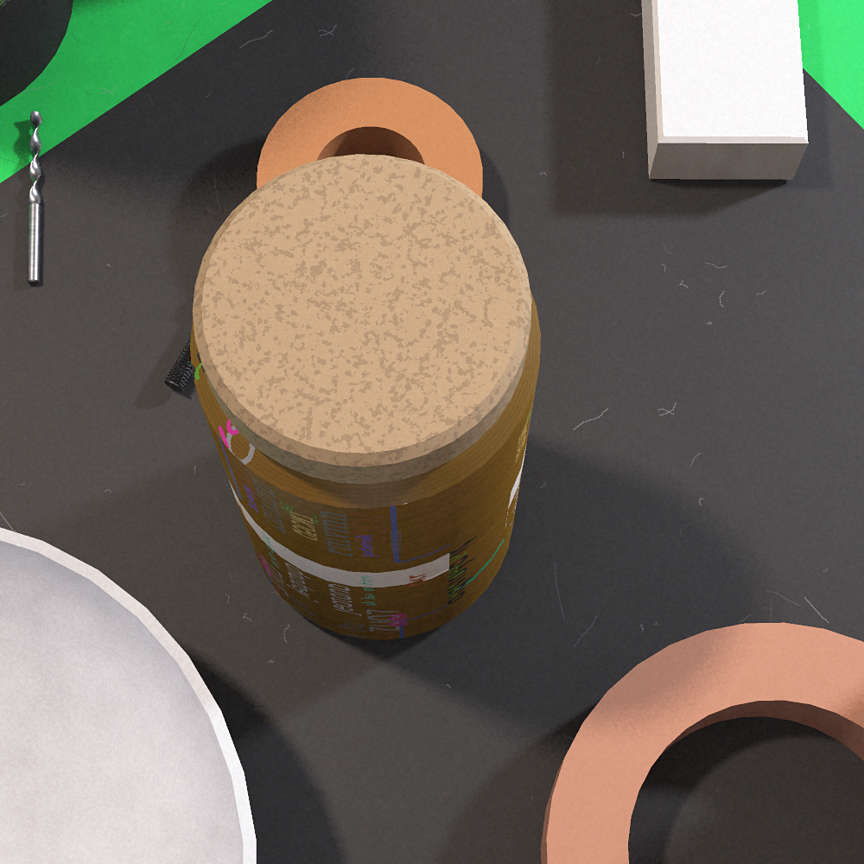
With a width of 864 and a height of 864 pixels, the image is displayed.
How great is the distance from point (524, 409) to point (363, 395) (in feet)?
0.123

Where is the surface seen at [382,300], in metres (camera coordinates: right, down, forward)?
(-0.010, -0.025, 0.333)

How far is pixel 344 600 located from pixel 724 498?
0.119 metres

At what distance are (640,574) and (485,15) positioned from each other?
0.590 feet

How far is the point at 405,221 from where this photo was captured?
0.338m

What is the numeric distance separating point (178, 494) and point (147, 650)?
6.5 centimetres

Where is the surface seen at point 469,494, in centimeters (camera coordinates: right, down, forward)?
(0.8, 1.3, 35.5)

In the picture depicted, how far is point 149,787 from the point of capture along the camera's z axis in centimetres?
43.4

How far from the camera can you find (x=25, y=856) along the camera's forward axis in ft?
1.438

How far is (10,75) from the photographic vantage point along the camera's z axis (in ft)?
1.661

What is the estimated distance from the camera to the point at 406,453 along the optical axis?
1.061ft

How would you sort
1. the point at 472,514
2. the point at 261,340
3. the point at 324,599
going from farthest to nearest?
1. the point at 324,599
2. the point at 472,514
3. the point at 261,340

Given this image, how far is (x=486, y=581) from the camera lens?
1.479ft

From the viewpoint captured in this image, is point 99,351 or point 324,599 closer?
point 324,599

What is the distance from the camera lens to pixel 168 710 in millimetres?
426

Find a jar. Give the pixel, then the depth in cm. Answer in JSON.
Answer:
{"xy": [369, 388], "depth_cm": 32.7}

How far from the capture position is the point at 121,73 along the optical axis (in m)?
0.518
